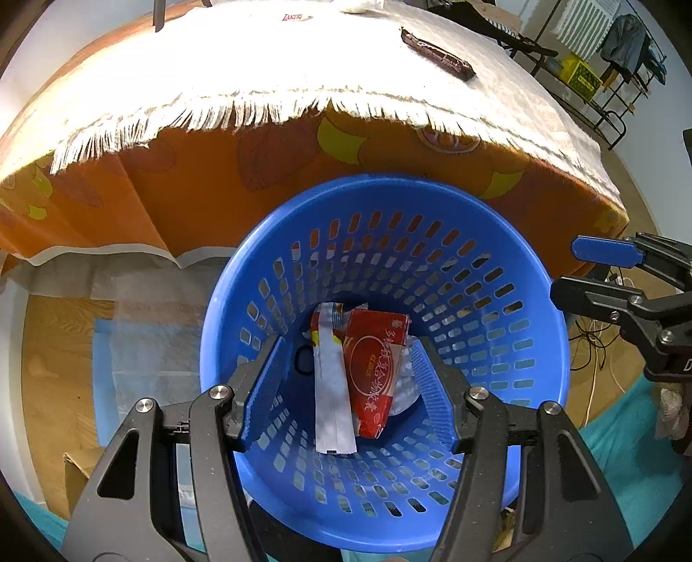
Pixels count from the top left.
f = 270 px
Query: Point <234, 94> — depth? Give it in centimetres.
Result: around 12cm
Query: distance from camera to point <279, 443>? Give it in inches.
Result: around 6in
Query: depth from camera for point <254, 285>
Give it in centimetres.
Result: around 16cm
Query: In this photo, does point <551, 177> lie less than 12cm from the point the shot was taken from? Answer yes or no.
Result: no
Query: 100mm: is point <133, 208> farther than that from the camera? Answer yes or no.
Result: yes
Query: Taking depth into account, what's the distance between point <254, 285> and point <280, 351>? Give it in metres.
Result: around 0.06m
